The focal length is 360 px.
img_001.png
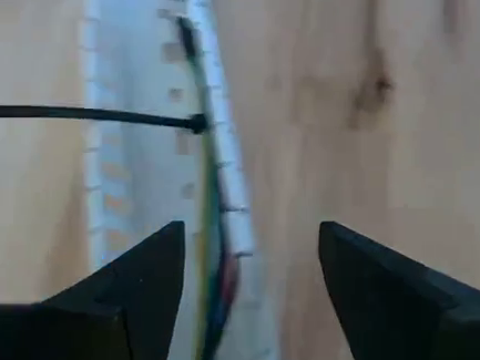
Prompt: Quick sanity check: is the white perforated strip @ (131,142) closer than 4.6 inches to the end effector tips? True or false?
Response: true

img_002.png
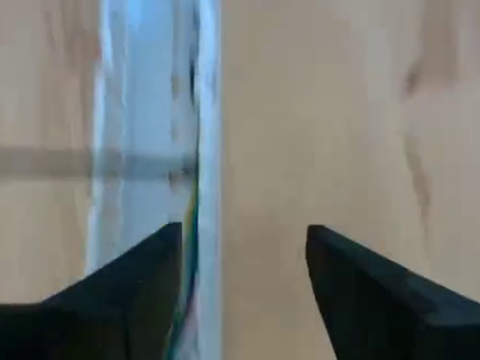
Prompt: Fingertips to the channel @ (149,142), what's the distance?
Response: 4.1 inches

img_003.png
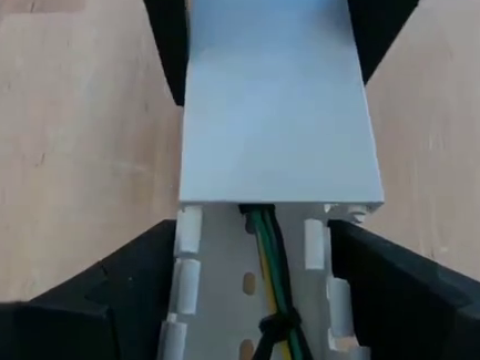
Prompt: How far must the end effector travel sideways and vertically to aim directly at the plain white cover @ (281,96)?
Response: right 0.3 inches, up 1.7 inches

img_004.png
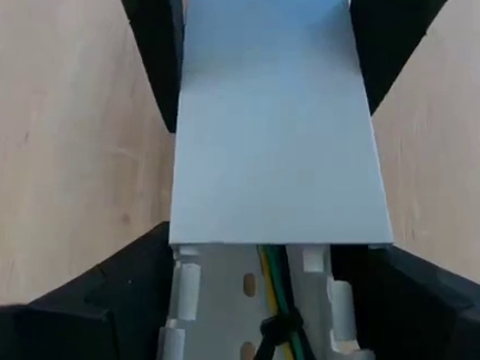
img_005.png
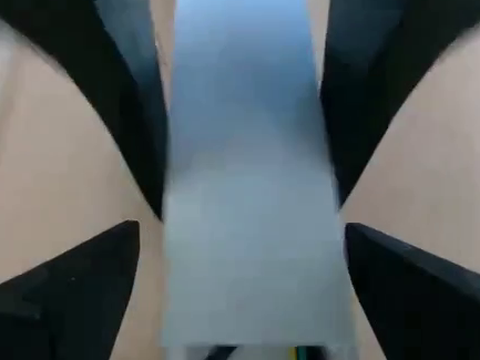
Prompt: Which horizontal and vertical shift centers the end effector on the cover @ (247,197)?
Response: right 0.0 inches, up 0.5 inches

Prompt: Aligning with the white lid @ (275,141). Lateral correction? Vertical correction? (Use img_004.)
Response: right 0.2 inches, up 1.4 inches

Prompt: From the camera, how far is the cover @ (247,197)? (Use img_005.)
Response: 4.4 inches

